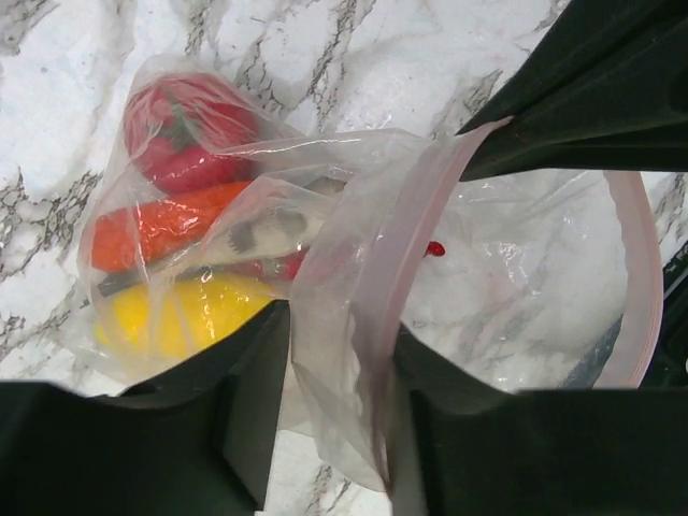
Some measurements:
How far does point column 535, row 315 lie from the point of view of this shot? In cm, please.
Approximately 33.6cm.
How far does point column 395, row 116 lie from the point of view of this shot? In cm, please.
Approximately 31.7cm.
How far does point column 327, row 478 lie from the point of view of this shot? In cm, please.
Approximately 33.4cm.
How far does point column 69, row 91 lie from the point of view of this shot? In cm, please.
Approximately 30.0cm.
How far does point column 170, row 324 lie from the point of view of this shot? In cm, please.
Approximately 25.8cm.
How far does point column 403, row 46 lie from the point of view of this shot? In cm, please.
Approximately 31.3cm.
